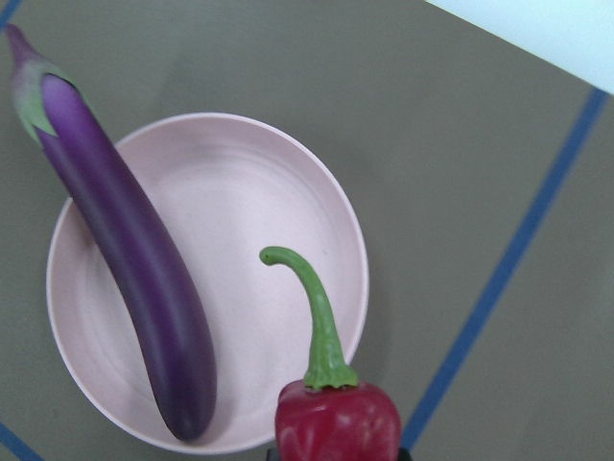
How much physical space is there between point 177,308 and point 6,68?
23.3cm

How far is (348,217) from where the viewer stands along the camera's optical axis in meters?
0.274

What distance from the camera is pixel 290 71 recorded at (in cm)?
30.0

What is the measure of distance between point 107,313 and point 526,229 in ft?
0.883

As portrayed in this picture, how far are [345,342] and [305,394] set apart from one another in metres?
0.141

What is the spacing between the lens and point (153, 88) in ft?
1.020

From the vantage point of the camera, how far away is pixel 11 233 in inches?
12.21

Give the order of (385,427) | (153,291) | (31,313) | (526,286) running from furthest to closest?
(31,313), (526,286), (153,291), (385,427)

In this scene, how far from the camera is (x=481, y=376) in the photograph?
0.879 feet

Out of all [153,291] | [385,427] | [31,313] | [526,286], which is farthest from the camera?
[31,313]

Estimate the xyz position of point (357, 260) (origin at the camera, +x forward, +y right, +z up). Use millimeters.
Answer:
(272, 31, -17)

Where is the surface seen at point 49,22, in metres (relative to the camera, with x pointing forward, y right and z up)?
(0.327, -0.190, 0.155)

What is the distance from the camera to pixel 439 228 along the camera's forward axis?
276mm

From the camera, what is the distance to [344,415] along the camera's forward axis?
0.118m

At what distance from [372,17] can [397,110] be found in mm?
67

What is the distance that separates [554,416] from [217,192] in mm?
247

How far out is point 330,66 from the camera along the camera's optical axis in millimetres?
297

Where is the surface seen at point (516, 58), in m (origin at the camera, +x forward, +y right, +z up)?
(0.288, 0.136, 0.113)

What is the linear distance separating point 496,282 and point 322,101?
16.0 centimetres

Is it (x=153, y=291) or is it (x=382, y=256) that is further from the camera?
(x=382, y=256)

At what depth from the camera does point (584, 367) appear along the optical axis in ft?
0.861
